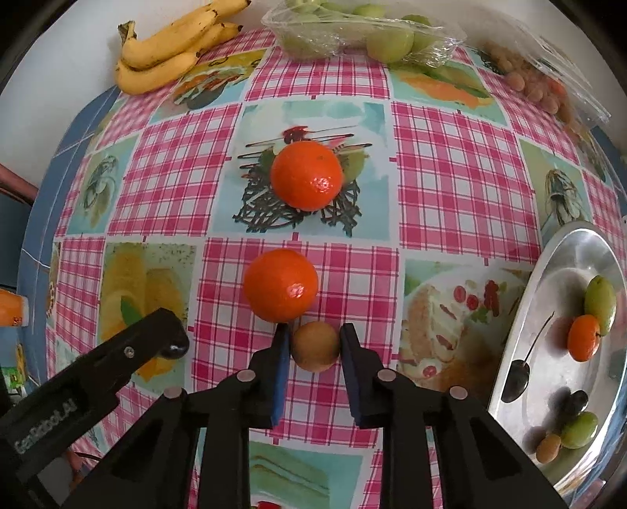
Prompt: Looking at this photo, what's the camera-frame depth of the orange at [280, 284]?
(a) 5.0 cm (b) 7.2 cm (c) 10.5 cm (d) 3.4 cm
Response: c

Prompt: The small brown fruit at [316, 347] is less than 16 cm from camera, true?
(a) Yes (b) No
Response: a

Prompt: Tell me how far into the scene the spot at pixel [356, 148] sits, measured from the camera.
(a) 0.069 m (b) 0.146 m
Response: b

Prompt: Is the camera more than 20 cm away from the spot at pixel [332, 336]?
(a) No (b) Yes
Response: a

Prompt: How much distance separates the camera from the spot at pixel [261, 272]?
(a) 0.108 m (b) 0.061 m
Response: a

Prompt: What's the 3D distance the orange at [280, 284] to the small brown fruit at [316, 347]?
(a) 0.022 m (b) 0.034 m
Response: b

